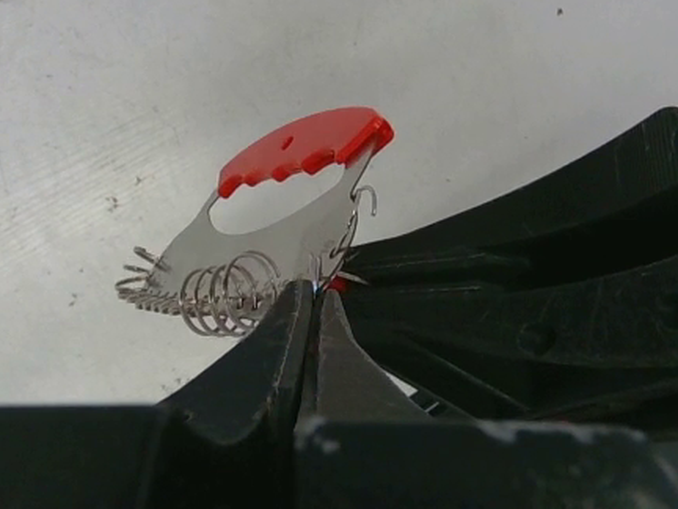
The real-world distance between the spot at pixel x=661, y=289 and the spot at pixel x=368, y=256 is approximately 8.2 cm.
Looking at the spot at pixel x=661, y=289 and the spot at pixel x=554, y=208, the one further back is the spot at pixel x=554, y=208.
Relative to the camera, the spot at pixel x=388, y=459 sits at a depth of 3.3 cm.
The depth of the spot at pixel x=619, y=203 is 14.8 cm.
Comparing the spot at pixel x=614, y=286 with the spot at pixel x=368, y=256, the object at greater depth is the spot at pixel x=368, y=256.
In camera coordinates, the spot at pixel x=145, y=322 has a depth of 48.3 cm.
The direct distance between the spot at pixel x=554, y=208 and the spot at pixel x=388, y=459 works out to 14.0 cm.
